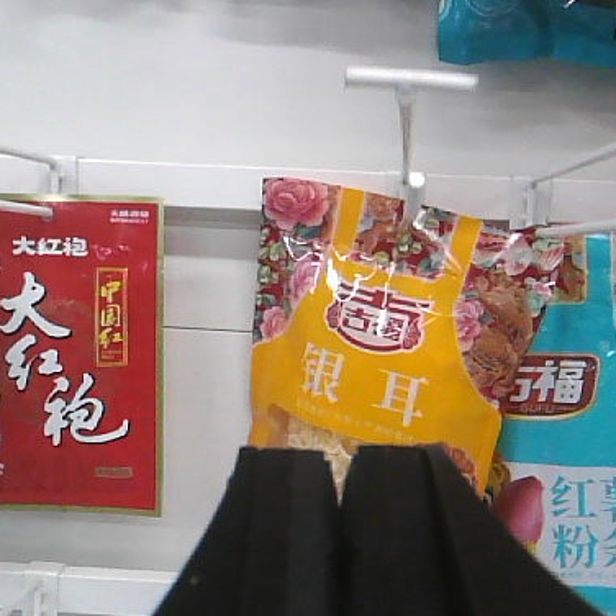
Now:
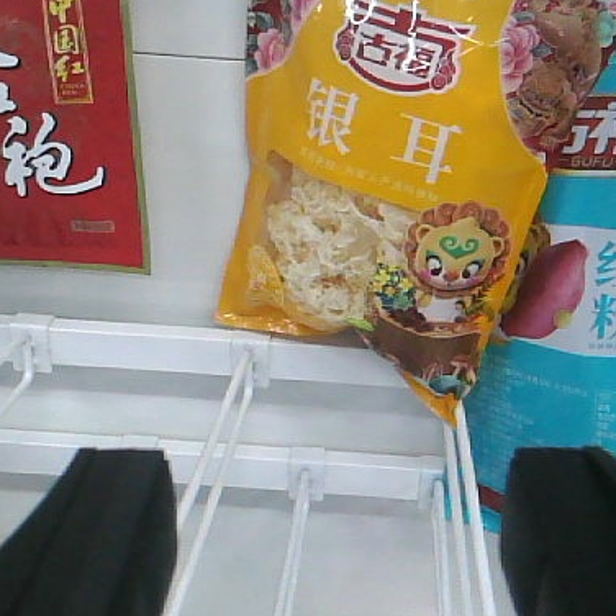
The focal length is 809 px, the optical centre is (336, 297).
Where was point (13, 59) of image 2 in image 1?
[66, 331]
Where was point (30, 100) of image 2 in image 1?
[75, 364]
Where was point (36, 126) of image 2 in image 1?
[77, 385]
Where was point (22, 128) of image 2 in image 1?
[64, 387]
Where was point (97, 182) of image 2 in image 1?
[122, 432]
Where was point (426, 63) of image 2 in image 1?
[398, 329]
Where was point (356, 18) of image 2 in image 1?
[341, 297]
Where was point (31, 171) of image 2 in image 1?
[67, 423]
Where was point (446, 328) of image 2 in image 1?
hidden
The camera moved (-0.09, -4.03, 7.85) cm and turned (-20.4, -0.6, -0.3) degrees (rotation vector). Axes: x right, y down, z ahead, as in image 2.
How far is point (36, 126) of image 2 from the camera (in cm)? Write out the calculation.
Match in image 1: (77, 385)
Lens distortion: small
Without the rotation = (77, 385) rotated by (20.4, 0.6, 0.3) degrees = (80, 91)
Shift in x = 80 - 36 = 44 px
Pixels from centre = 80 - 336 = -256 px
Depth = (focal length · move right - pixels from centre · move ahead) / shift = (809 · (-0.09) - (-256) · 7.85) / 44 = (-72.81 - (-2009.6)) / 44 = 1936.79 / 44 = 44.0 cm
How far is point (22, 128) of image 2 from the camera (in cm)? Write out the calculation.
Match in image 1: (64, 387)
Lens distortion: small
Without the rotation = (64, 387) rotated by (20.4, 0.6, 0.3) degrees = (67, 93)
Shift in x = 67 - 22 = 45 px
Pixels from centre = 67 - 336 = -269 px
Depth = (focal length · move right - pixels from centre · move ahead) / shift = (809 · (-0.09) - (-269) · 7.85) / 45 = (-72.81 - (-2111.65)) / 45 = 2038.84 / 45 = 45.3 cm
